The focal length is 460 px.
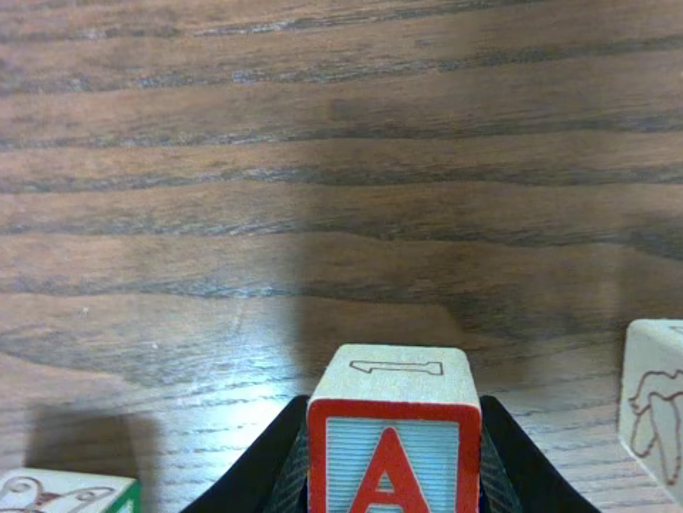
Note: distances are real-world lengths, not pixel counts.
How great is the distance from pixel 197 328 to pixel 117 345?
2.0cm

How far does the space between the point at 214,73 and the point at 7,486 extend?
0.10m

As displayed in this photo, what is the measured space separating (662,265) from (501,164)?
0.04m

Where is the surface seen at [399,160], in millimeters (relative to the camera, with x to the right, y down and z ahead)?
(13, -21, 102)

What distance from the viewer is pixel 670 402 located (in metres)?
0.08

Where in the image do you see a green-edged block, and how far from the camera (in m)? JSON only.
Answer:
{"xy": [51, 492], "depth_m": 0.111}

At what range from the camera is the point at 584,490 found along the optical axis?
4.09 inches

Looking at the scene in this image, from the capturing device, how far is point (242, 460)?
6.8cm

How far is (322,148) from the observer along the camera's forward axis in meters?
0.10

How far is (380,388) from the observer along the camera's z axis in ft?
0.27

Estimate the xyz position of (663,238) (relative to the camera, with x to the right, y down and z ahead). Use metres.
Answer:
(0.072, -0.004, 0.096)

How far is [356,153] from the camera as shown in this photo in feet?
0.34

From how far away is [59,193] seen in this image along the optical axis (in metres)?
0.11

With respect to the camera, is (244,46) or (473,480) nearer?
(473,480)

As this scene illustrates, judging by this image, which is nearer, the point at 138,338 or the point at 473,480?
the point at 473,480

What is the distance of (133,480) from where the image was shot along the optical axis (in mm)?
117
